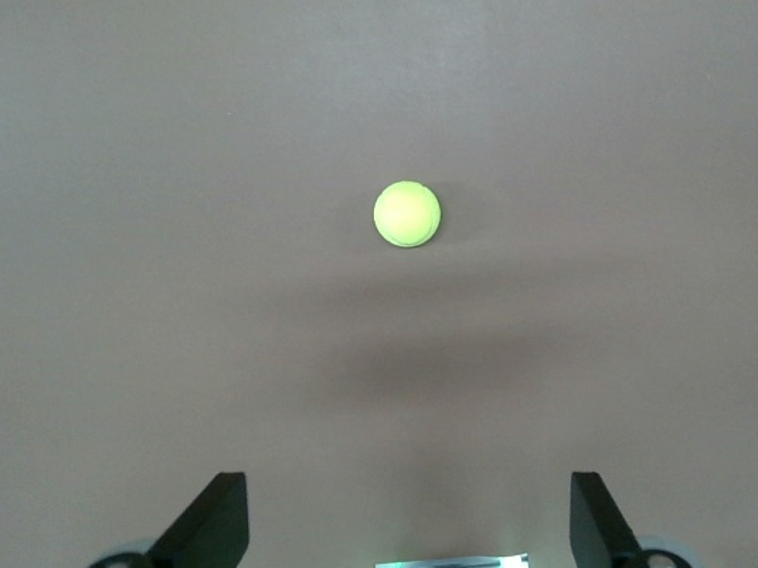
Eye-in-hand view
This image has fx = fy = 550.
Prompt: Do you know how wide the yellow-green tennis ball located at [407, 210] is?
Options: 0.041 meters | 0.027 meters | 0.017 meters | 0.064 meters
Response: 0.064 meters

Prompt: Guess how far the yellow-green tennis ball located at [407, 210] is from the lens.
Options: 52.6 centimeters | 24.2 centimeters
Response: 52.6 centimeters

